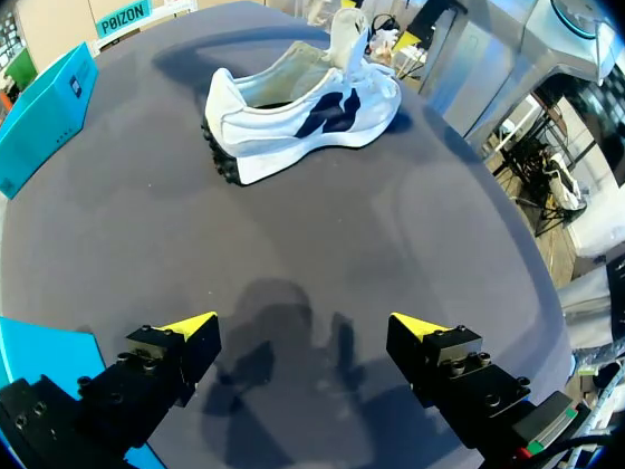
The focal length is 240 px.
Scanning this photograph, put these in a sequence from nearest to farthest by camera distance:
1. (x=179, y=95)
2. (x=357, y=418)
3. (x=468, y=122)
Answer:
1. (x=357, y=418)
2. (x=179, y=95)
3. (x=468, y=122)

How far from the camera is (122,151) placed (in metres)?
0.26

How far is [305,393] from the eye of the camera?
186 millimetres

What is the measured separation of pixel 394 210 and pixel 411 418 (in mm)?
244

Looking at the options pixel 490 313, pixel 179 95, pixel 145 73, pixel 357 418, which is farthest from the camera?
pixel 145 73

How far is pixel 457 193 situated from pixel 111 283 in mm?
469

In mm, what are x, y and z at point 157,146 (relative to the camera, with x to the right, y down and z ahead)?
(-219, -123, 266)

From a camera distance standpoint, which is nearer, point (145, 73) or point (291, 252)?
point (291, 252)

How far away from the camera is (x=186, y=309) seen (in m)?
0.20

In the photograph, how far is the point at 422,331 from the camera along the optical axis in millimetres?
82

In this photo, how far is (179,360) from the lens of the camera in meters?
0.07

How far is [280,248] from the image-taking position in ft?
0.77

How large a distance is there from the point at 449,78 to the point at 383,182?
58.0 cm

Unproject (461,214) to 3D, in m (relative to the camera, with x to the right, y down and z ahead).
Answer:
(0.209, -0.026, 0.284)

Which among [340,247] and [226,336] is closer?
[226,336]

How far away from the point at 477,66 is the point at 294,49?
61.6cm

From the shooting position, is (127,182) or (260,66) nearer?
(127,182)

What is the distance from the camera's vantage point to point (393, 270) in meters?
0.24

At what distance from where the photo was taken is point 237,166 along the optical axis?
0.787 feet

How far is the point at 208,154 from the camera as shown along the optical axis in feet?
0.88

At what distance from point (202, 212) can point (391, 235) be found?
8.35 inches

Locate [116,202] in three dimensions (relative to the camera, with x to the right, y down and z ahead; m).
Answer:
(-0.255, -0.040, 0.228)

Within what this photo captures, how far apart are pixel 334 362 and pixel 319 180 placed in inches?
7.81
